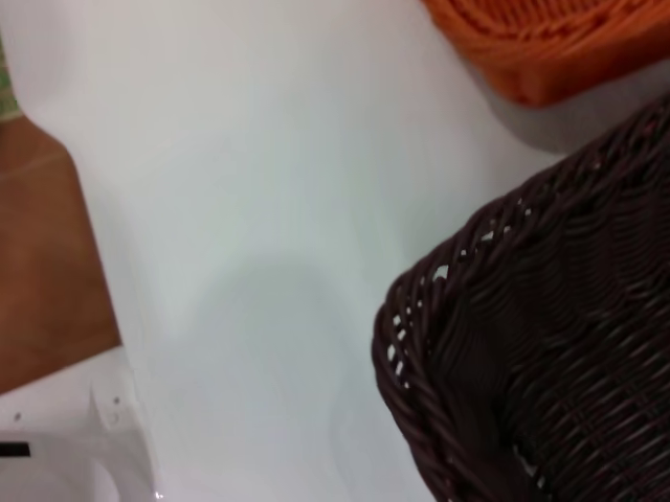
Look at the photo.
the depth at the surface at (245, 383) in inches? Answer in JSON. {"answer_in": 13.1}
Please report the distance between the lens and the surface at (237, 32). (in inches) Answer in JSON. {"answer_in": 14.8}
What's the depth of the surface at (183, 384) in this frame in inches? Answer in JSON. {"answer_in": 13.2}
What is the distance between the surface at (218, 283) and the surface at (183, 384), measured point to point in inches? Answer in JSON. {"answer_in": 2.2}
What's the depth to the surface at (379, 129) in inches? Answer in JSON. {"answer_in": 13.7}
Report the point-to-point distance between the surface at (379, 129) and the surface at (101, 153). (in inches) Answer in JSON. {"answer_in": 6.4}
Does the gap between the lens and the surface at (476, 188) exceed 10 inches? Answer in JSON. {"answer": true}
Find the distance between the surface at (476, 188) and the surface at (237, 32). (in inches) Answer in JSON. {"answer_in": 6.7}
